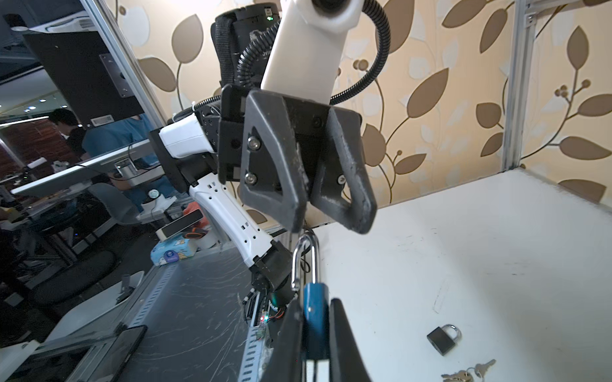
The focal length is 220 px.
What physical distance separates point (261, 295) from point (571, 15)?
0.913 m

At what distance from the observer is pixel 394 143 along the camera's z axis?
2.314ft

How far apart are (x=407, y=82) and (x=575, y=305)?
1.874 ft

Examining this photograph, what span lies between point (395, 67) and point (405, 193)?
395 millimetres

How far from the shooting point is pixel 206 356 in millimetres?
493

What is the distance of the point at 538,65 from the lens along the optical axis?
559 mm

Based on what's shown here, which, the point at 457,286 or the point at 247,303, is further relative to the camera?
the point at 247,303

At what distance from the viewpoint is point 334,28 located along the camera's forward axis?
12.9 centimetres

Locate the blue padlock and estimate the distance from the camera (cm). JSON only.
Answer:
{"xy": [315, 318], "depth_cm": 8.1}

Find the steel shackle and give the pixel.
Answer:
[304, 263]

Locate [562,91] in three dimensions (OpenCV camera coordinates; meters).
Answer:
(0.646, -0.235, 0.517)

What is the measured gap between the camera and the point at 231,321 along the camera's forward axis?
546mm

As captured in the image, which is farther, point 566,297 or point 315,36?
point 566,297

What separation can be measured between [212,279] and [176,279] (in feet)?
0.489

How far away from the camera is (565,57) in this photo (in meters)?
0.492

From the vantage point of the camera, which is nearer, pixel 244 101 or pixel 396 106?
pixel 244 101

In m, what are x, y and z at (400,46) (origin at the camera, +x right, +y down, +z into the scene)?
(0.262, -0.373, 0.587)

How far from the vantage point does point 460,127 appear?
0.685 meters

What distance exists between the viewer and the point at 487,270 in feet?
1.459
